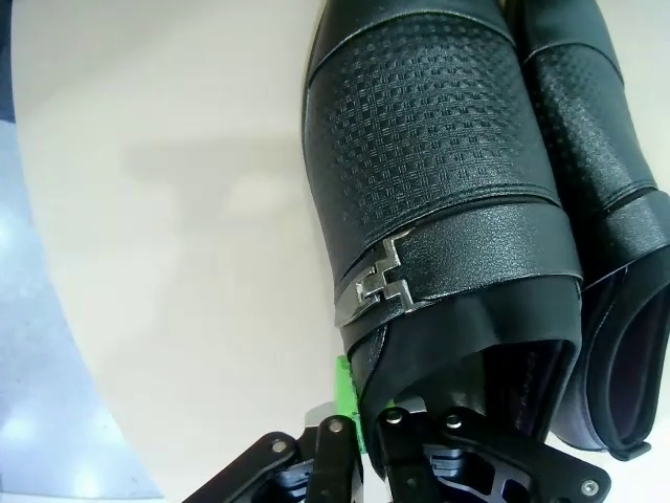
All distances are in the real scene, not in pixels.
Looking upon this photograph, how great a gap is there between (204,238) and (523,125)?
0.138 meters

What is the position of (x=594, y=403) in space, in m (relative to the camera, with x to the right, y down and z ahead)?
(0.115, 0.060, 0.139)

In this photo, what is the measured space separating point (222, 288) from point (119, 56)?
120 millimetres

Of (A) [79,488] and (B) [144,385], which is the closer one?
(B) [144,385]

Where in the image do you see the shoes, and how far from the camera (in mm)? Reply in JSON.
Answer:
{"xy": [440, 157], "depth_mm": 106}

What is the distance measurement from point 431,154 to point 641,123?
0.696 ft

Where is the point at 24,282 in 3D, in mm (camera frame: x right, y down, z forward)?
(-1027, 33, 913)

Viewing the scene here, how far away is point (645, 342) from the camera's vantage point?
0.157 m

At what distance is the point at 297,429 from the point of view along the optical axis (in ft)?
0.673

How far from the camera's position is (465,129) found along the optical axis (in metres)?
0.107

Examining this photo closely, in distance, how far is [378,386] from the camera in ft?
0.354

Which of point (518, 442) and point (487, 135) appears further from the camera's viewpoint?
point (487, 135)

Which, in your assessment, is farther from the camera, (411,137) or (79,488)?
(79,488)

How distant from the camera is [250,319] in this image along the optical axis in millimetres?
179

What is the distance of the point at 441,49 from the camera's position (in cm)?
11.1

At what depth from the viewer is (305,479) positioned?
0.308 ft

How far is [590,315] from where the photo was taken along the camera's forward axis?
0.441 ft

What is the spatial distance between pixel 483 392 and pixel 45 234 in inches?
8.19
